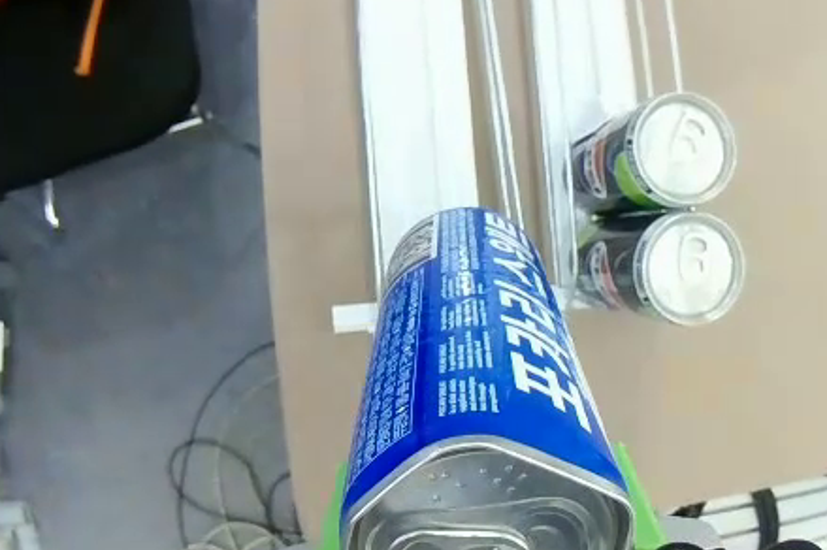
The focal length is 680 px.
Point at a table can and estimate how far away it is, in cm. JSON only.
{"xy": [664, 157], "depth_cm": 31.0}
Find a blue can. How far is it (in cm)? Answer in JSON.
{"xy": [486, 511], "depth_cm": 11.1}
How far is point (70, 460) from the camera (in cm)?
133.0
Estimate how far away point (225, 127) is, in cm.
133.1
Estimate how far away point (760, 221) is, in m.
0.471
